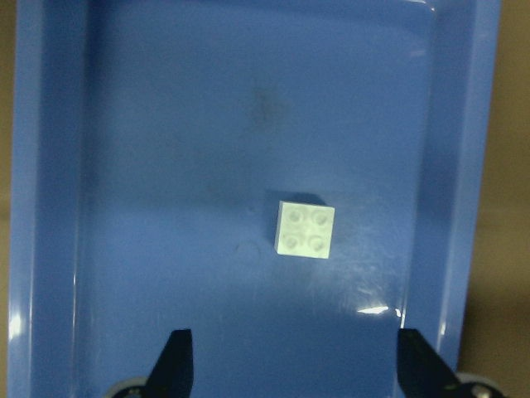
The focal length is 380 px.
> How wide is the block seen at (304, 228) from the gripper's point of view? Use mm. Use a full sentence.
In reality, the block seen at (304, 228) is 34 millimeters wide.
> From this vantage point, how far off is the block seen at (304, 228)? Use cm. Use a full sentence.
Measured from the camera, the block seen at (304, 228) is 23.2 centimeters away.
